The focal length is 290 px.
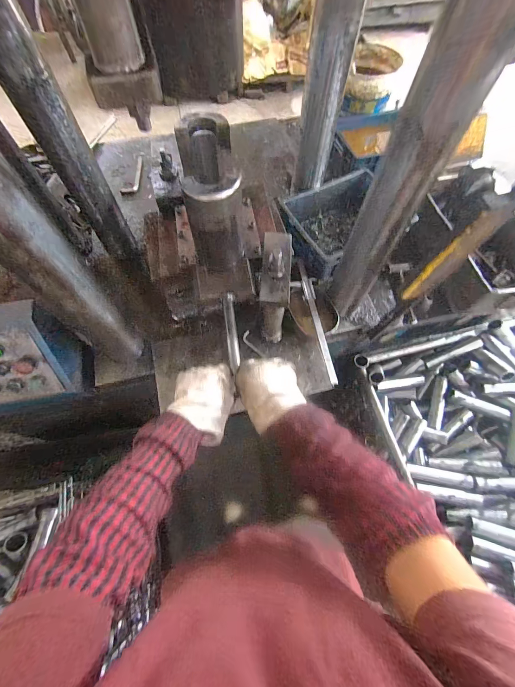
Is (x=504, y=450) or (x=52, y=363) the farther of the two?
(x=504, y=450)

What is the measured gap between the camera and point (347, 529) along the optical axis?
36.4 cm

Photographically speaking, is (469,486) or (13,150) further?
(469,486)

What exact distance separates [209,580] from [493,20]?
0.716 m

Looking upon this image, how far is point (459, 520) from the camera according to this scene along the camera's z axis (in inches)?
35.62

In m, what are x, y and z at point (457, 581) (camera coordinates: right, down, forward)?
(0.195, 0.232, 0.290)

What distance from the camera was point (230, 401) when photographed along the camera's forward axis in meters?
0.540

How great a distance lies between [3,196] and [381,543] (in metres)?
0.630

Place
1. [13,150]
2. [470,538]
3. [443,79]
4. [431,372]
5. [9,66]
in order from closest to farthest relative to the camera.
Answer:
[443,79], [9,66], [13,150], [470,538], [431,372]

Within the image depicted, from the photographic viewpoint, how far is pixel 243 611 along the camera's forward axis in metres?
0.284

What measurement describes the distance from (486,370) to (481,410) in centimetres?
15.3

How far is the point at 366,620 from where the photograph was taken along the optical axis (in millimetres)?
266

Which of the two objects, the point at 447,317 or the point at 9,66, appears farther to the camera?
the point at 447,317

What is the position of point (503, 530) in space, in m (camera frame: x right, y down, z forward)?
(0.703, 0.536, 0.852)

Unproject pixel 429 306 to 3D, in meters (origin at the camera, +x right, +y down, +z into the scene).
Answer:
(0.575, -0.126, 0.990)

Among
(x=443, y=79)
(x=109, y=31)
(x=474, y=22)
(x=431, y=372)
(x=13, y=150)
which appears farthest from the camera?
(x=431, y=372)

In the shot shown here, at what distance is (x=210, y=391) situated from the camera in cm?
51.3

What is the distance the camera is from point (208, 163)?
70.9 cm

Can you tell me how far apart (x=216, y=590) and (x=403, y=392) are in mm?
1023

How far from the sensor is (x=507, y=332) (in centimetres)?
116.1

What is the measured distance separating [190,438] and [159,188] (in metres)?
0.719

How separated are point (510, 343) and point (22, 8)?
5.430 ft

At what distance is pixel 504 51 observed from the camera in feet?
1.167
